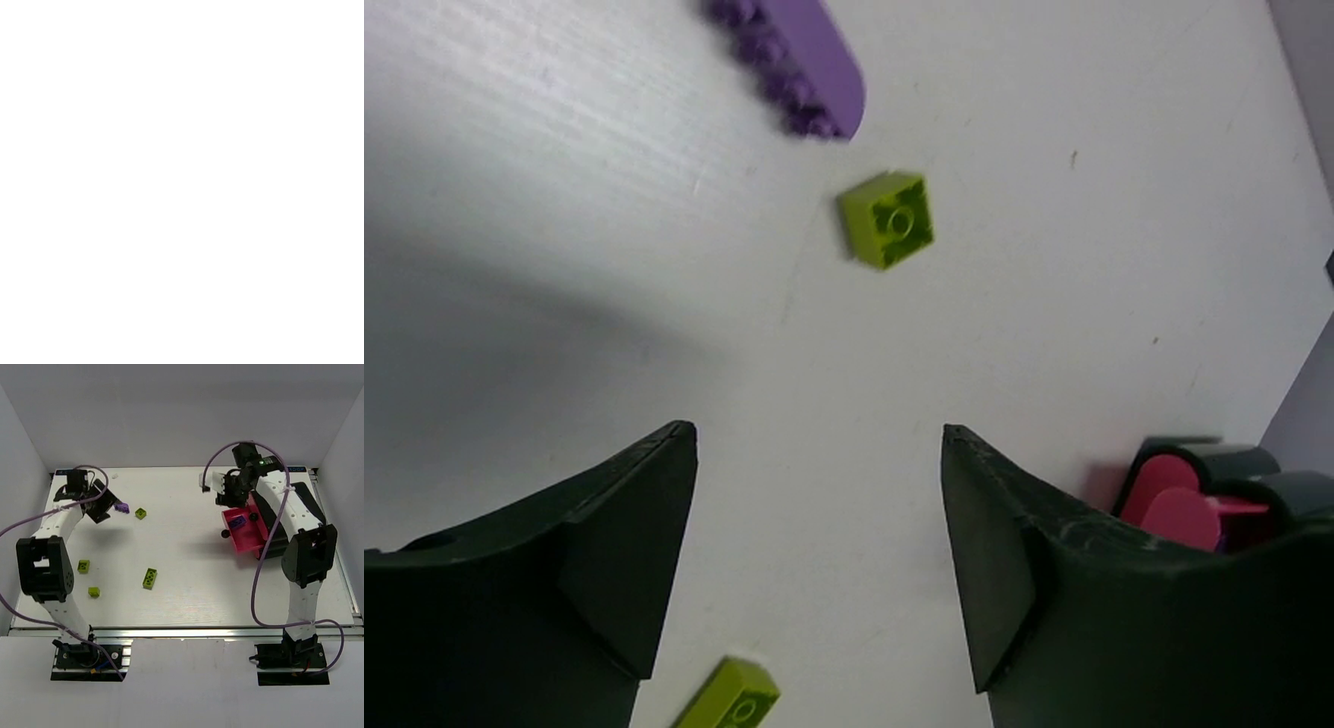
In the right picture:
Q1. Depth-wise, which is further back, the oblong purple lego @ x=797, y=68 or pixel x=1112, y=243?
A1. Pixel x=1112, y=243.

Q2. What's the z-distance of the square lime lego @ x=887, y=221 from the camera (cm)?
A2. Approximately 25.1 cm.

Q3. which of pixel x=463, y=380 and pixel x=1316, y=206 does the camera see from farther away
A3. Pixel x=1316, y=206.

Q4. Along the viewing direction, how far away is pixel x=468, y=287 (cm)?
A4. Approximately 19.1 cm.

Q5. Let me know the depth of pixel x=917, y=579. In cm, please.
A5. Approximately 40.1 cm.

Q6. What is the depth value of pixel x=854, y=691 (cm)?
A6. Approximately 40.8 cm.

